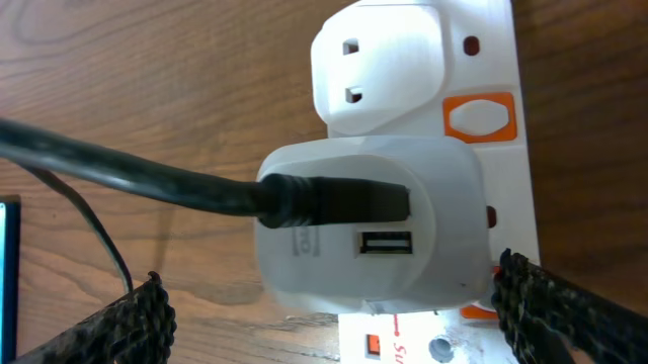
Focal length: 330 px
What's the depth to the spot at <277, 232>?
95 mm

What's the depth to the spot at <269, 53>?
174 mm

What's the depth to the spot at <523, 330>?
74 mm

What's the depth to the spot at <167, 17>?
214 mm

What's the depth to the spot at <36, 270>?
276 mm

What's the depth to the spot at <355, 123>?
115 mm

